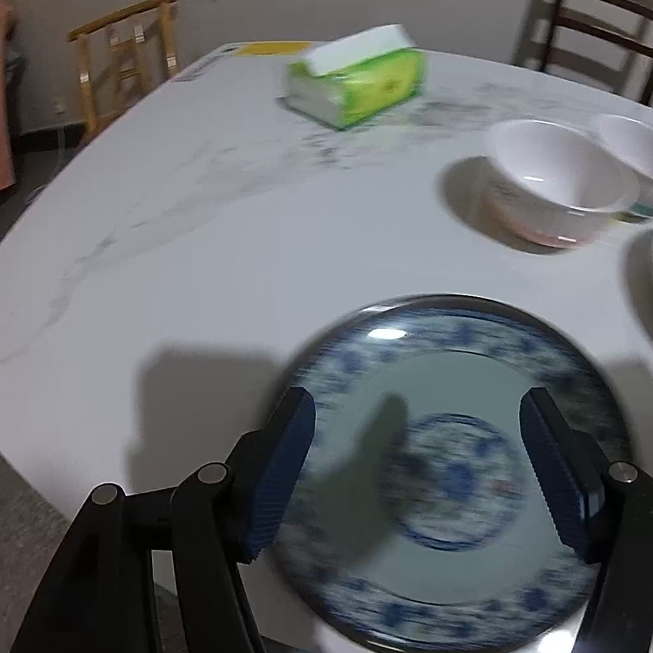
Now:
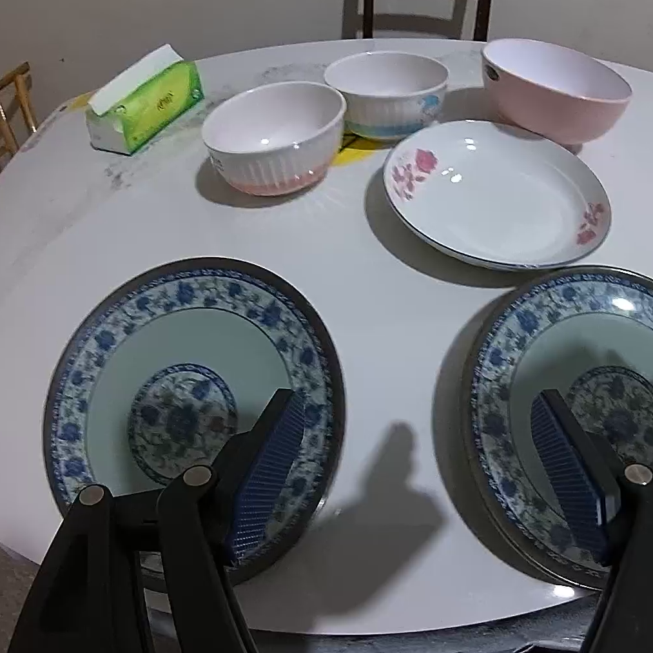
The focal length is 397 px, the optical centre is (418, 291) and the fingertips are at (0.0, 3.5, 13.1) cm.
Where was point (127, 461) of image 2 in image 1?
[376, 514]
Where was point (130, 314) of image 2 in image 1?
[390, 340]
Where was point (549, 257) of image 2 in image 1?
out of view
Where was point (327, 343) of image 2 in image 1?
[629, 427]
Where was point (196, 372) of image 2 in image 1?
[476, 428]
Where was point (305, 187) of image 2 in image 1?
[575, 246]
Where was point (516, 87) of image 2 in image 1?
out of view
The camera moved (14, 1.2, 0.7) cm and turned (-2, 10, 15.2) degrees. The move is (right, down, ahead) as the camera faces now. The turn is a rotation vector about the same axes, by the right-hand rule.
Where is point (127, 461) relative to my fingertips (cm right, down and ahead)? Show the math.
Match in image 1: (376, 514)
Lens distortion: too large to triangulate
Estimated depth ≈ 16.2 cm
Right of the camera ≈ -16.1 cm
Down from the camera ≈ 9.4 cm
From the fingertips = (right, down, depth) − fingertips = (-16.1, 9.4, 16.2) − (0.0, 3.5, 13.1) = (-16.1, 5.9, 3.1) cm
Is that point where the fingertips would close? no
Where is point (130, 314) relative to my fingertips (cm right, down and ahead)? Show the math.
Match in image 1: (390, 340)
Lens distortion: too large to triangulate
Estimated depth ≈ 20.8 cm
Right of the camera ≈ -18.6 cm
Down from the camera ≈ 1.5 cm
From the fingertips = (right, down, depth) − fingertips = (-18.6, 1.5, 20.8) − (0.0, 3.5, 13.1) = (-18.6, -2.0, 7.7) cm
Is that point where the fingertips would close? no
